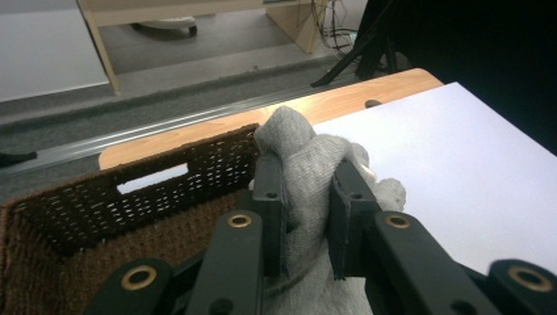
[request] Distance of the surface at (331, 251) relative to the surface at (33, 269)? Use mm.
[reply] ~304 mm
[request] How far from the camera would you say the surface at (331, 251) is? Use mm.
[reply] ~91 mm
[request] Which one's nearer, the surface at (33, 269) or the surface at (71, 15)?
[reply] the surface at (33, 269)
[request] what depth is the surface at (188, 33) at
Use mm.
[reply] ~1872 mm
[request] Kindly provide the distance between the surface at (88, 30) and the surface at (71, 15). Use mm.
[reply] ~85 mm
[request] what's the real distance the surface at (41, 240) to the surface at (100, 87)
Use mm.
[reply] ~1408 mm
